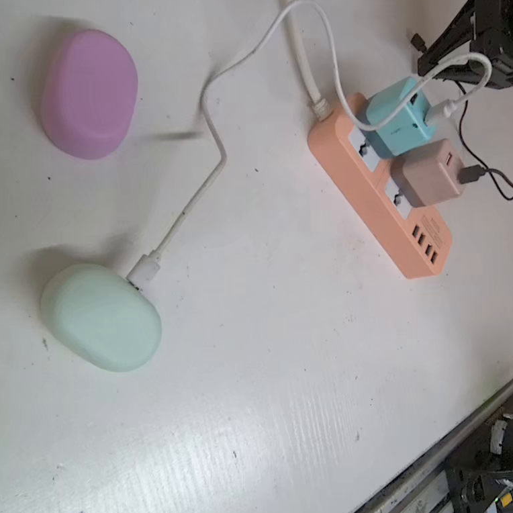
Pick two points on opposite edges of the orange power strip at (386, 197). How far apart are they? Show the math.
Physical span ≈ 16.2 cm
Endpoints: (326, 118), (441, 270)
Span in pixels = √((441 − 326)² + (270 − 118)²) = 191 px
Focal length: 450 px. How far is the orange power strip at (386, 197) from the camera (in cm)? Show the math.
Distance from the camera = focal length × physical span / span in pixels = 450 × 16.2 / 191 = 38.2 cm
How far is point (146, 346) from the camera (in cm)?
23.1
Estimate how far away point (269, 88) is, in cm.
32.8
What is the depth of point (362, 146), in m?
0.346
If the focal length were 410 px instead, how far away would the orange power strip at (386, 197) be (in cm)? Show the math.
Distance from the camera = focal length × physical span / span in pixels = 410 × 16.2 / 191 = 34.8 cm
